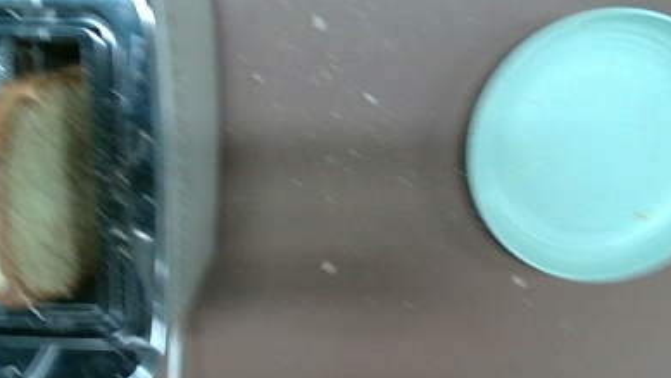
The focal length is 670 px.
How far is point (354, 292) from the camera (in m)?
0.529
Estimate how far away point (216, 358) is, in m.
0.546
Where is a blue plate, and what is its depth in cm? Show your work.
Position in the image: (609, 144)
Edge pixels: (608, 9), (608, 280)
Size in pixels = 280 - 9 = 271 px
Physical size ≈ 19.9 cm
Distance from the camera = focal length * physical size / size in pixels = 670 * 19.9 / 271 = 49.2 cm
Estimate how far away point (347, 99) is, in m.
0.486
